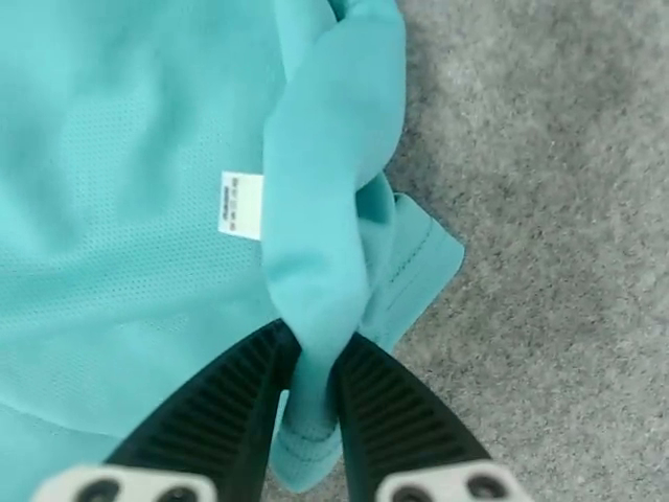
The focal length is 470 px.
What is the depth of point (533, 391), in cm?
19.3
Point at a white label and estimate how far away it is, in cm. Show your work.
Pixel: (241, 205)
Edge pixels: (238, 236), (243, 173)
Apparent span = sqrt((243 - 238)^2 + (236 - 173)^2) = 63 px
Physical span: about 1.8 cm
Distance from the camera = focal length * physical span / apparent span = 470 * 1.8 / 63 = 13.4 cm
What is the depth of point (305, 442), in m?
0.13
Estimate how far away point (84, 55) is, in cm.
12.1
